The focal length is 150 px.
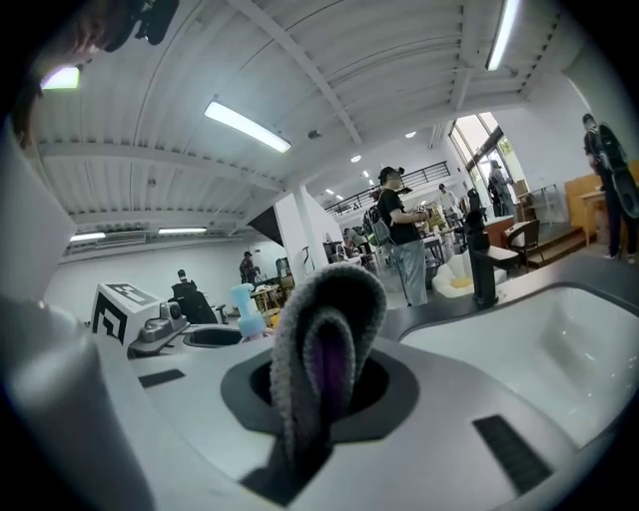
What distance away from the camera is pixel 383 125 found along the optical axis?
210.3 cm

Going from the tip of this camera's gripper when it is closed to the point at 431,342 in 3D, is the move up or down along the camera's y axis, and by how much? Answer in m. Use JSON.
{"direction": "down", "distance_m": 0.113}

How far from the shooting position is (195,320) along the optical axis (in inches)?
55.33

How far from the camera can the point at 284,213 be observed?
389.0cm

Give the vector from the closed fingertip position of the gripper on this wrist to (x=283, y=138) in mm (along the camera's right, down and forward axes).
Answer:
(-534, -1646, 1575)

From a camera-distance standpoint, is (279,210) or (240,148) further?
(279,210)

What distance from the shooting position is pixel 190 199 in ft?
8.082

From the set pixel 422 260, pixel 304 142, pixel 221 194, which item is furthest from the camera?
pixel 221 194

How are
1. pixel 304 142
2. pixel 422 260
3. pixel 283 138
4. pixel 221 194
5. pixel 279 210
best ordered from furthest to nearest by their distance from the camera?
1. pixel 279 210
2. pixel 221 194
3. pixel 304 142
4. pixel 283 138
5. pixel 422 260

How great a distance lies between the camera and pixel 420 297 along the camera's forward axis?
1339mm

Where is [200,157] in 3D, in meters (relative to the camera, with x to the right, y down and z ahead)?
(-1.886, -1.527, 1.671)

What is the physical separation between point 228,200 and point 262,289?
2118mm

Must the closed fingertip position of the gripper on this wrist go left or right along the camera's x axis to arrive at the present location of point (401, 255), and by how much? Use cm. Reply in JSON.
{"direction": "right", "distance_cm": 78.4}

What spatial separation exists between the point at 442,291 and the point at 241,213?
16.076 ft

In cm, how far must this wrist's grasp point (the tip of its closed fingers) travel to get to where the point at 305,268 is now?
390.0

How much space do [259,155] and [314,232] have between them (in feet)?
5.845

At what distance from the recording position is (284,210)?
153.81 inches

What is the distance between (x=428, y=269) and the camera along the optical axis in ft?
7.319

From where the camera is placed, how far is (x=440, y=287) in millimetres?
1449

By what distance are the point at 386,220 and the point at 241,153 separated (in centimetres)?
243.1

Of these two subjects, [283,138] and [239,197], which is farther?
[239,197]

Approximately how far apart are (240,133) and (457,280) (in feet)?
11.187

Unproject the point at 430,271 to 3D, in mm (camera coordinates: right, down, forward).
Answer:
(1798, 255, 2208)

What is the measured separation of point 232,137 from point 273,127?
0.605m

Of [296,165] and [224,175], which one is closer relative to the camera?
[224,175]

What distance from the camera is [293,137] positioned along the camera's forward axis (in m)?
2.032

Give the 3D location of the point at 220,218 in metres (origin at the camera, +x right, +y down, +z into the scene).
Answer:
(-2.733, -1.025, 3.474)
